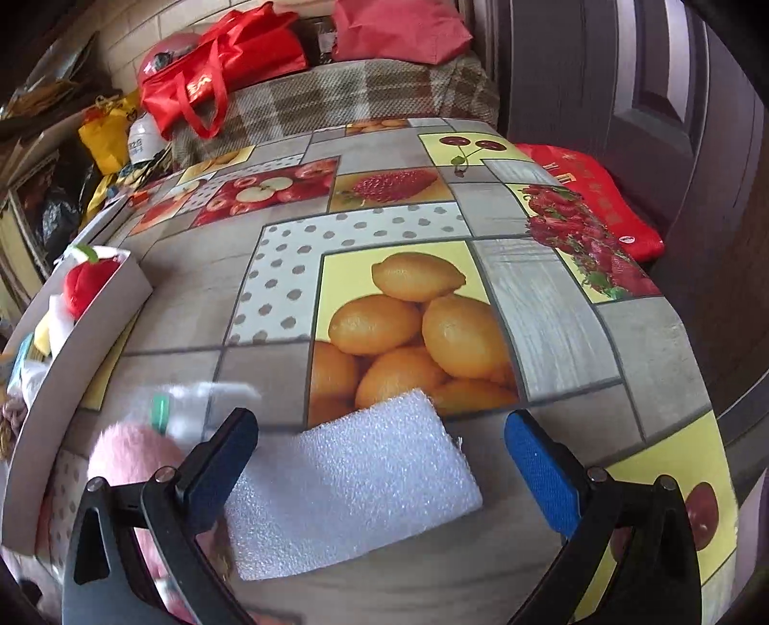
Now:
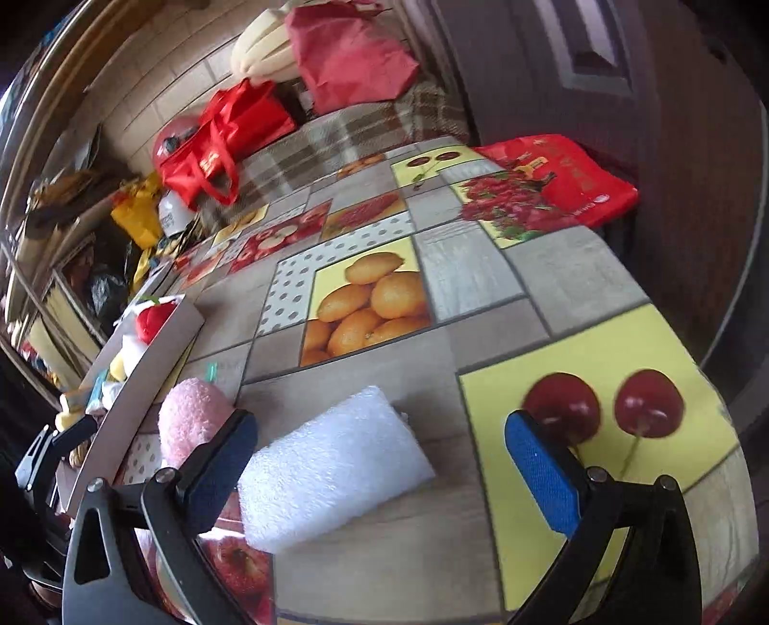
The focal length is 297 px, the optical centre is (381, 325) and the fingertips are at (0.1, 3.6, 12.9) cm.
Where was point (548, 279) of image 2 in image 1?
[641, 362]
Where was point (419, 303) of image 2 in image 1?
[500, 362]
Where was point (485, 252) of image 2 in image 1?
[574, 302]
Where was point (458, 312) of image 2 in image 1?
[554, 390]
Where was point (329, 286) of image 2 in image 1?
[348, 289]
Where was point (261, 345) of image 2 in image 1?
[236, 363]
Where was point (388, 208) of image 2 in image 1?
[426, 190]
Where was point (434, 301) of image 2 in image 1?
[521, 364]
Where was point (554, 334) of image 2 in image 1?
[646, 439]
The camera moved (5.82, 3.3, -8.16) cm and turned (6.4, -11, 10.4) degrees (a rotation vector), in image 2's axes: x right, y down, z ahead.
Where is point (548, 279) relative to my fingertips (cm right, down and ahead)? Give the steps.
Match in image 1: (641, 362)
Lens distortion: too large to triangulate
Estimated depth ≈ 16.5 cm
Right of the camera ≈ 10.6 cm
Down from the camera ≈ -3.0 cm
From the fingertips = (right, down, depth) - fingertips = (10.6, -3.0, 16.5) - (0.1, 3.6, 12.9) = (10.5, -6.6, 3.6) cm
Between the fingers? no
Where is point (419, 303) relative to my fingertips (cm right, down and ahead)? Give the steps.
Match in image 1: (500, 362)
Lens distortion: small
Corrected for the turn = (500, 362) rotated by (-6.4, 11, -10.4) degrees = (584, 371)
Shift in x = 584 - 419 = 165 px
Pixels from centre = 584 - 381 = 203 px
Depth = (focal length × move right - pixels from centre × move ahead) / shift = (297 × 5.82 - 203 × (-8.16)) / 165 = (1728.54 - (-1656.48)) / 165 = 3385.02 / 165 = 20.5 cm
Right of the camera = (x - centre x) × depth / focal length = (419 - 381) × 20.5 / 297 = 2.6 cm
Down from the camera = (y - centre y) × depth / focal length = (303 - 325) × 20.5 / 297 = -1.5 cm
From the fingertips = (right, down, depth) - fingertips = (2.6, -1.5, 20.5) - (0.1, 3.6, 12.9) = (2.5, -5.1, 7.6) cm
Between the fingers? no
